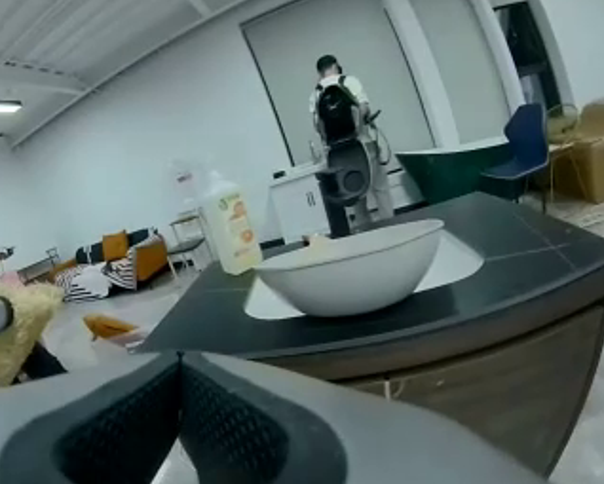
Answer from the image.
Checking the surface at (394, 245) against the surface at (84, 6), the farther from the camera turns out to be the surface at (84, 6).
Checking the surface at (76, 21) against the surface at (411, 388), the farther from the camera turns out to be the surface at (76, 21).
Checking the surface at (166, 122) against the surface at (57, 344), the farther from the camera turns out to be the surface at (166, 122).
